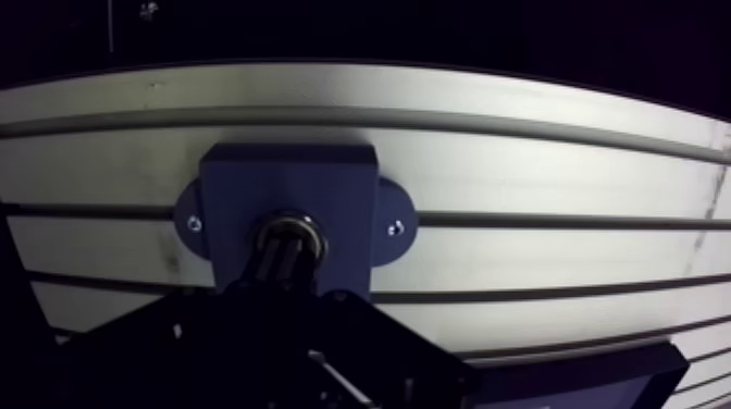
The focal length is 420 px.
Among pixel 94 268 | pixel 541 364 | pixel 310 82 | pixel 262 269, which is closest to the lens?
pixel 262 269

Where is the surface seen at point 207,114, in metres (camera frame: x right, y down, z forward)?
(-0.072, -0.048, 0.183)

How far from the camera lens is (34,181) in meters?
0.186

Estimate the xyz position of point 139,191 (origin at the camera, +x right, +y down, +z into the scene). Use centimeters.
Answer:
(-11.4, -1.2, 19.3)

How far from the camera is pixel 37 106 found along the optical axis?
6.57 inches

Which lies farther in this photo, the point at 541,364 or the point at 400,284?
the point at 541,364

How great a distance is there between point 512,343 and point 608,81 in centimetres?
17.2

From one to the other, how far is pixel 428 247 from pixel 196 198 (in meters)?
0.119

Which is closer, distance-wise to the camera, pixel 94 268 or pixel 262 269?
pixel 262 269

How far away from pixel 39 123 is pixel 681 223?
1.327 feet

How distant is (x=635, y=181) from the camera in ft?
0.665

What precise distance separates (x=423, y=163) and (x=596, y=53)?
107 mm

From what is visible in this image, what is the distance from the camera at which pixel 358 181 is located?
17.1 centimetres

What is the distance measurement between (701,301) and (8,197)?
0.511 meters

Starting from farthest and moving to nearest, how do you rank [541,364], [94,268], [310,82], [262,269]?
[541,364] > [94,268] > [310,82] > [262,269]

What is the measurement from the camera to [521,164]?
0.196 metres

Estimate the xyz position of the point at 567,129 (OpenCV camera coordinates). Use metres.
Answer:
(0.107, -0.045, 0.195)

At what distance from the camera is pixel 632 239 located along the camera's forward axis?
221 mm

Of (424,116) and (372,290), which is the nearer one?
(424,116)

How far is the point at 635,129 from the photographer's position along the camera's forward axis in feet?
0.619

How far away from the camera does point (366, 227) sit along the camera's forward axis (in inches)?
7.09

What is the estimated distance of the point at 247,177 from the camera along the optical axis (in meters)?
0.168

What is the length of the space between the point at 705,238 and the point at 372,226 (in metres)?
0.250
